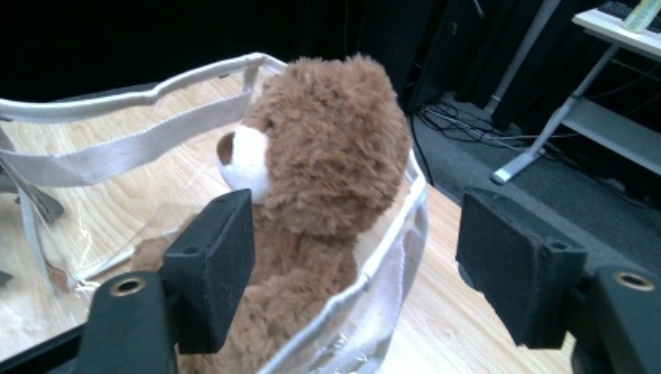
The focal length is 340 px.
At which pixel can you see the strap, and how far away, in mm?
(123,156), 240 mm

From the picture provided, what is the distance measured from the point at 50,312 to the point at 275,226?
0.24 metres

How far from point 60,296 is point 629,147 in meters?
2.00

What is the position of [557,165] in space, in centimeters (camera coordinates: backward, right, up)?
(-183.4, 123.9, 11.3)

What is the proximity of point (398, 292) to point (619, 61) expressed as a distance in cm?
181.5

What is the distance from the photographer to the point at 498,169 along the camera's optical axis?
1.71 metres

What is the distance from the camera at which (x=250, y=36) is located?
150.6cm

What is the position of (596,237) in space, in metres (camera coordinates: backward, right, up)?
(-1.482, 1.174, -0.225)

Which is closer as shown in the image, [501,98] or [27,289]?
[27,289]

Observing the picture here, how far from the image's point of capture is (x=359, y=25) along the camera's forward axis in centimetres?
160.9

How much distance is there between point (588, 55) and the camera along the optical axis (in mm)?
1562

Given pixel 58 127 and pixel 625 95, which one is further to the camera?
pixel 625 95

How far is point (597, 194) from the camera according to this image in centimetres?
171.6

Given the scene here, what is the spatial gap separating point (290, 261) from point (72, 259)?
260mm

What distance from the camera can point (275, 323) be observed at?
0.584 feet

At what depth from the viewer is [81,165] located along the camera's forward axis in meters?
0.22

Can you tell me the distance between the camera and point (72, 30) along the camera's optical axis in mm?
1140

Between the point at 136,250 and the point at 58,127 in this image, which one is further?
the point at 58,127
